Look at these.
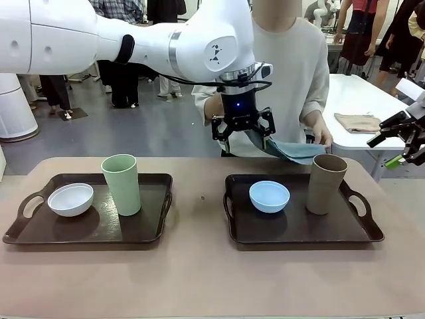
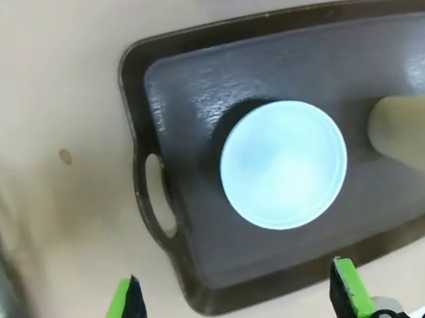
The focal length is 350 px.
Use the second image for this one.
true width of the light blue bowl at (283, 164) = 5.3 inches
